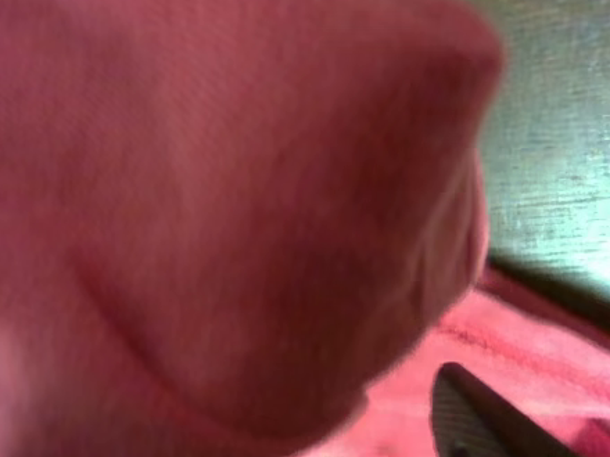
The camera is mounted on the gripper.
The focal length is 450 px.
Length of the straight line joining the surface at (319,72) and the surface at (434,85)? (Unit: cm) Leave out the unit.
2.2

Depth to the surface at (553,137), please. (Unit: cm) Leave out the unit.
9.0

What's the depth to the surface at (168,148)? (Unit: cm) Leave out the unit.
9.3

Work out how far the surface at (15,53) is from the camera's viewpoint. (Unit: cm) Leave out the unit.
9.4

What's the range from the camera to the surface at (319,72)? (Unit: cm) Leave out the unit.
8.5

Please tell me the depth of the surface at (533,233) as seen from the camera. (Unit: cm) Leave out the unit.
10.2

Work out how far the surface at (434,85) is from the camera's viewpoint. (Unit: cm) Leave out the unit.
8.4

